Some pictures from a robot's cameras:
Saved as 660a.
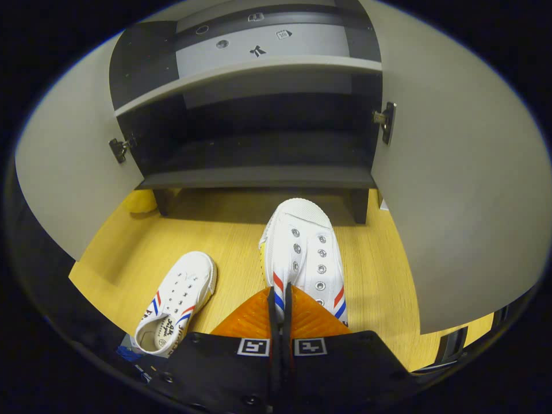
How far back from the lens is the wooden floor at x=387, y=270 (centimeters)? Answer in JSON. {"estimate_cm": 24.1}
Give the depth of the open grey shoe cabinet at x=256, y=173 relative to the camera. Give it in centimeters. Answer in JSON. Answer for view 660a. {"estimate_cm": 29.0}
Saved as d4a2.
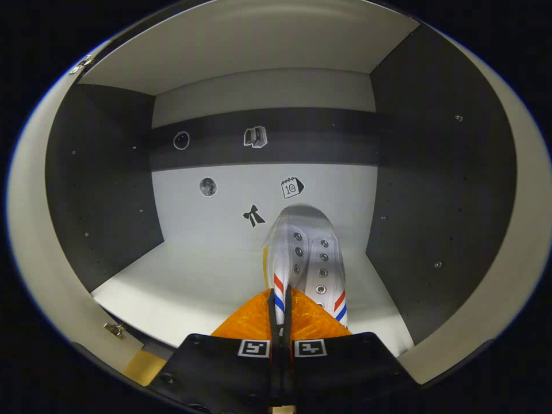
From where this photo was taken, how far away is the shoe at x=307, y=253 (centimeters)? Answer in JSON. {"estimate_cm": 15.8}
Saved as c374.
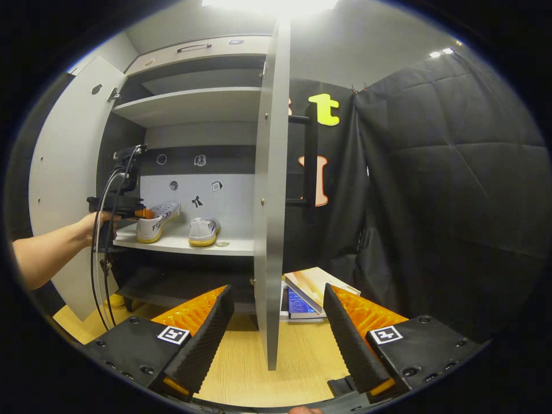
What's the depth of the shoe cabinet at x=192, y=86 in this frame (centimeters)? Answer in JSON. {"estimate_cm": 50.3}
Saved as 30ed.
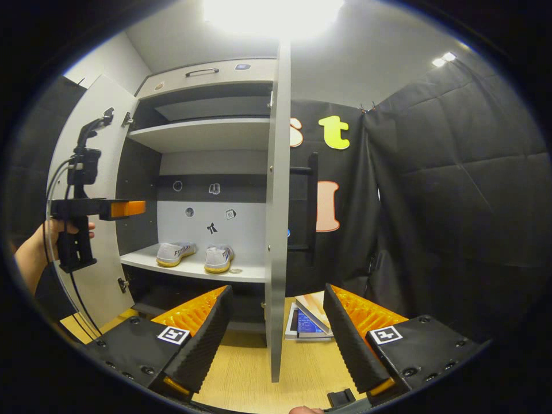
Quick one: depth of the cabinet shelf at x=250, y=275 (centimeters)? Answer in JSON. {"estimate_cm": 43.9}
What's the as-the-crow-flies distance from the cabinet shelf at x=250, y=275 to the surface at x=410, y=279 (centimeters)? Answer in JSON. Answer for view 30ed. {"estimate_cm": 74.5}
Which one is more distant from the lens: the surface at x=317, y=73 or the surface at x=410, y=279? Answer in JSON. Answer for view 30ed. {"estimate": "surface at x=317, y=73"}
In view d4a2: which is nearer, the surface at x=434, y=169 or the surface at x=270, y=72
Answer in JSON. {"estimate": "surface at x=434, y=169"}
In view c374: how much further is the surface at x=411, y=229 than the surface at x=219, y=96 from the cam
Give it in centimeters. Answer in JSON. {"estimate_cm": 22.7}
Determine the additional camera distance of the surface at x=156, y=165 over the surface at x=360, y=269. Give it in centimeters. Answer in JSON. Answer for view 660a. {"estimate_cm": 11.7}
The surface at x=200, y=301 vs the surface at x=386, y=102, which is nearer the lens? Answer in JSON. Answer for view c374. {"estimate": "surface at x=200, y=301"}
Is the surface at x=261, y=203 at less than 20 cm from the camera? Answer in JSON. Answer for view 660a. {"estimate": false}
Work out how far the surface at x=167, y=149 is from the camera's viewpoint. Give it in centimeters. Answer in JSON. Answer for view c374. {"estimate_cm": 59.3}
